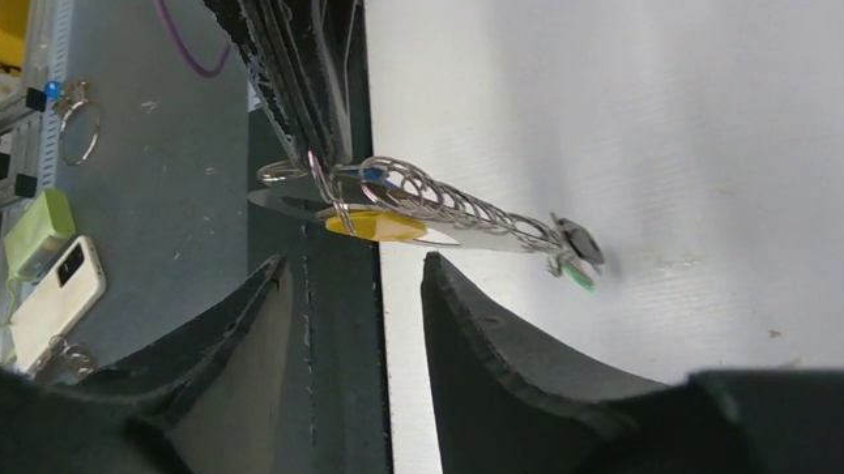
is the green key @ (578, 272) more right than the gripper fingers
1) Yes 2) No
1)
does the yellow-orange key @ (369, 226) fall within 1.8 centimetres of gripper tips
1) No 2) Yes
1)
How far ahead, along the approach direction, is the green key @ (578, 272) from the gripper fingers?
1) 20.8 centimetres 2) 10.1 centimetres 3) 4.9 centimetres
2)
